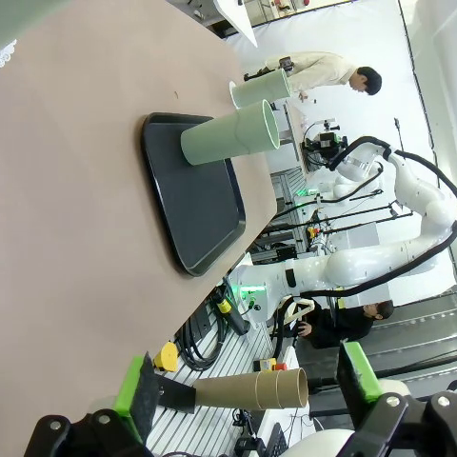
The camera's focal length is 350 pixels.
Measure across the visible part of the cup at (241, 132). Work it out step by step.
Actual size ≈ 16.2 cm
Opposite edges: (183, 152), (275, 121)
Size in pixels = √((275 - 183)² + (152 - 121)²) = 97 px
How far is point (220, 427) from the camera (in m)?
0.762
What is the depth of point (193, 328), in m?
0.768
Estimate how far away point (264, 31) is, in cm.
265.6
